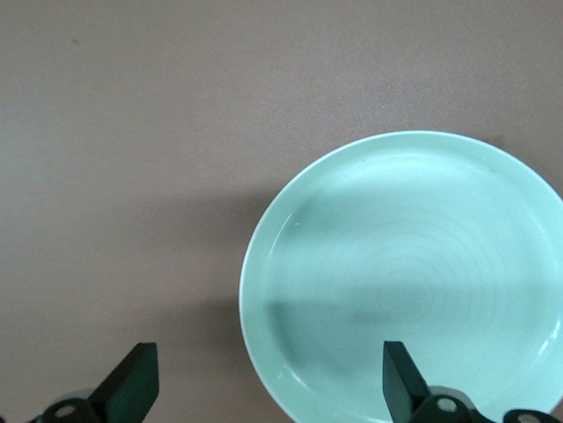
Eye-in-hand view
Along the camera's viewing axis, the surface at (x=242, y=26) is 21 centimetres out.
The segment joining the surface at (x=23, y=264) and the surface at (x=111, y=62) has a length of 14 centimetres.
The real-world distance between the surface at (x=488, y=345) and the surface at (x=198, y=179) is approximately 19 centimetres.
